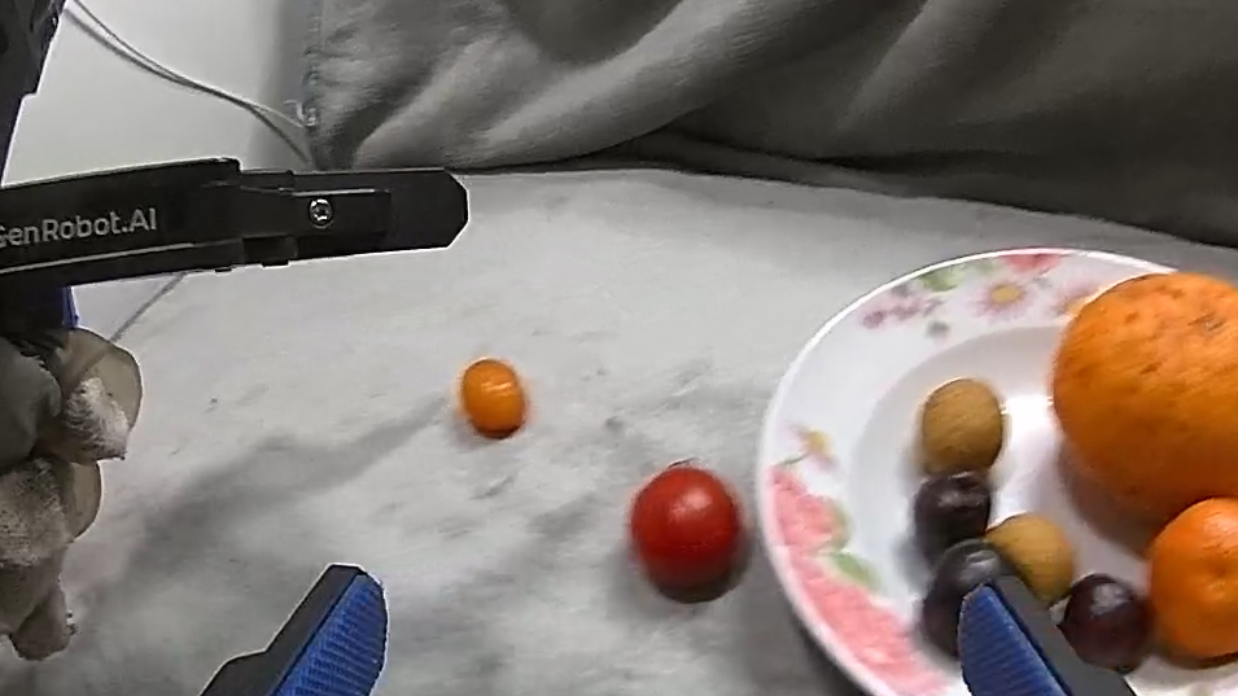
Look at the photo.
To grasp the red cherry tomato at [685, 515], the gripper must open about 2.9 centimetres.
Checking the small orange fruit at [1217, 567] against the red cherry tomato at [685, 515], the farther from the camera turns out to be the red cherry tomato.
